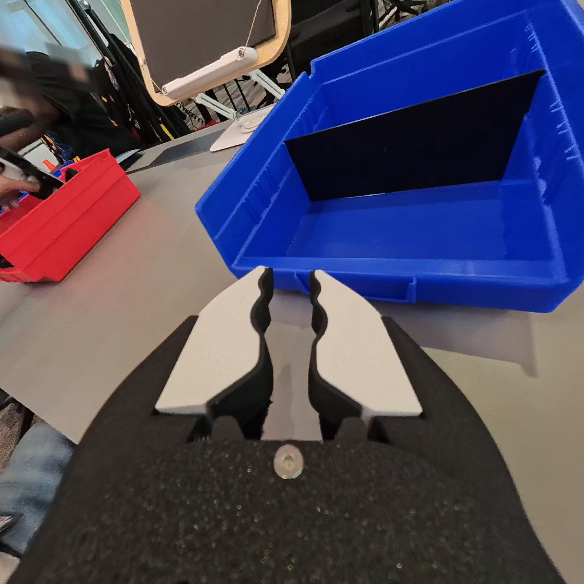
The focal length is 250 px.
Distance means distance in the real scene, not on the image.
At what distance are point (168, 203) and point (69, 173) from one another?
0.303 meters

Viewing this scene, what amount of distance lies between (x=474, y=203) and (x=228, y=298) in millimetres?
227

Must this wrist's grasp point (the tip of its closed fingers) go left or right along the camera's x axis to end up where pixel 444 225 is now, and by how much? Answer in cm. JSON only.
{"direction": "right", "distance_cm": 13.1}

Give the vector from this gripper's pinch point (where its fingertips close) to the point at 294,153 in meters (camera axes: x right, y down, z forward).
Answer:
(0.003, -0.135, 0.115)

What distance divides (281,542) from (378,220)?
9.70 inches

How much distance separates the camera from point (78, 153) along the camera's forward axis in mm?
1137

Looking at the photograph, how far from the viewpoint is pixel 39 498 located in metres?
0.295

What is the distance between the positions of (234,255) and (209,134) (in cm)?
65.1

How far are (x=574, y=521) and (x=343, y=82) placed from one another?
41.3cm

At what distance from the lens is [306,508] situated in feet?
0.141

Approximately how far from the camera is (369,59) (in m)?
0.283

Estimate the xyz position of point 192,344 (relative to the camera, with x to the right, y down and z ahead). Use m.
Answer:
(-0.032, 0.017, 0.080)

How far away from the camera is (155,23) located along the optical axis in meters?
0.434

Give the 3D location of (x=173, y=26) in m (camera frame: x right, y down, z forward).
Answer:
(-0.203, -0.456, 0.420)

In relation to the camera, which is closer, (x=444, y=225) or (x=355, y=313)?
(x=355, y=313)

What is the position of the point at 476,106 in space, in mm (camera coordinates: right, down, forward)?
(135, -136, 179)

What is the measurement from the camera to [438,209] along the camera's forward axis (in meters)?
0.221

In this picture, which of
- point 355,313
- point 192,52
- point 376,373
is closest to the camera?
point 376,373

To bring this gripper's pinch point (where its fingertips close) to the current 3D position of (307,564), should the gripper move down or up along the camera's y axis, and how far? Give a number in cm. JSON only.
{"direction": "down", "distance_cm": 5.2}

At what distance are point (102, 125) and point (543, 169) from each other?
1.597 meters

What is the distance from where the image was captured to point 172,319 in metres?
0.275

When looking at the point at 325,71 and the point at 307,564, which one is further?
the point at 325,71

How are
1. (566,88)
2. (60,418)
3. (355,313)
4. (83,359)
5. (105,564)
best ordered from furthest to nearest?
(83,359) → (60,418) → (566,88) → (355,313) → (105,564)

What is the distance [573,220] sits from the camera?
0.360ft

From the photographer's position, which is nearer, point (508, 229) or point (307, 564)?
point (307, 564)

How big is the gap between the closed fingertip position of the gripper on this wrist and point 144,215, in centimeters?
49.2

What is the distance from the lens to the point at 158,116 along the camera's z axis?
4.419 feet
